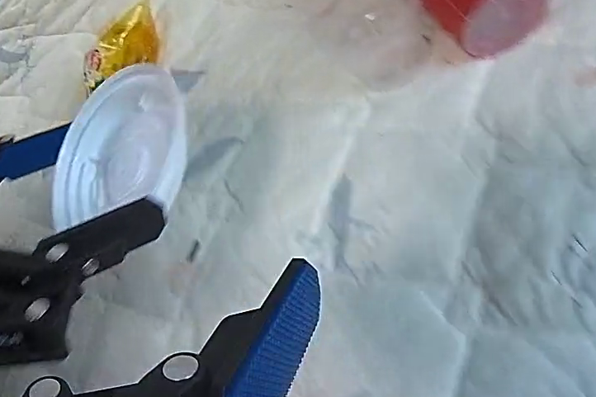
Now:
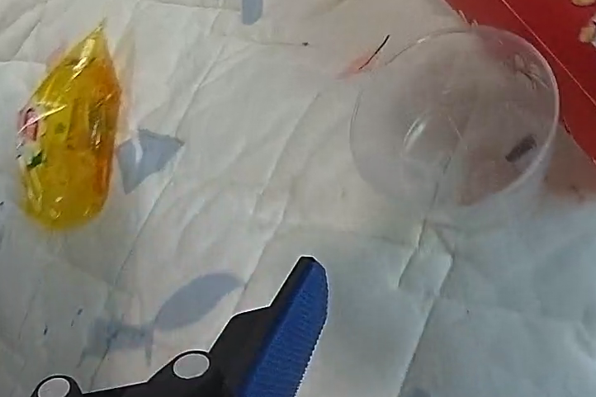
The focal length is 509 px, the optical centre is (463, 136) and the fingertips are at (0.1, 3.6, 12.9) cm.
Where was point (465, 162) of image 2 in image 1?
[384, 57]
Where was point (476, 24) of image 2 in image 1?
out of view
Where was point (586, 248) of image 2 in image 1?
[452, 91]
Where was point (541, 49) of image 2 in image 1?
out of view
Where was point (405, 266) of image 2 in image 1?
[344, 114]
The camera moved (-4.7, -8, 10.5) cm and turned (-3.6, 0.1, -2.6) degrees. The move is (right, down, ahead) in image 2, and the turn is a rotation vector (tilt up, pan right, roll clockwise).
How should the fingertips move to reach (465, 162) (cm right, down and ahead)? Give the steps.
In image 1: (384, 57)
Lens distortion: small
With the camera's turn undone = (384, 57) rotated by (3.6, -0.1, 2.6) degrees = (387, 20)
Shift in y = 20 - 162 = -142 px
Pixels from centre = 20 - 136 = -116 px
Depth = (focal length · move down - pixels from centre · move ahead) / shift = (509 · (-8) - (-116) · 10.5) / (-142) = (-4072 - (-1218)) / (-142) = -2854 / (-142) = 20.1 cm
Right of the camera = (x - centre x) · depth / focal length = (465 - 463) · 20.1 / 509 = 0.1 cm
Down from the camera = (y - centre y) · depth / focal length = (162 - 136) · 20.1 / 509 = 1.0 cm
From the fingertips = (right, down, depth) - fingertips = (0.1, 1.0, 20.1) - (0.1, 3.6, 12.9) = (0.0, -2.6, 7.2) cm
If I closed now, would that point be between the fingertips? no
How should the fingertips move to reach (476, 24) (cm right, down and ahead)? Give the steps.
In image 1: out of view, so can't triangulate
Depth ≈ 17.3 cm
Right of the camera = (x - centre x) · depth / focal length = (476 - 463) · 17.3 / 509 = 0.4 cm
Down from the camera = (y - centre y) · depth / focal length = (24 - 136) · 17.3 / 509 = -3.8 cm
From the fingertips = (right, down, depth) - fingertips = (0.4, -3.8, 17.3) - (0.1, 3.6, 12.9) = (0.3, -7.4, 4.4) cm
If I closed now, would that point be between the fingertips? no
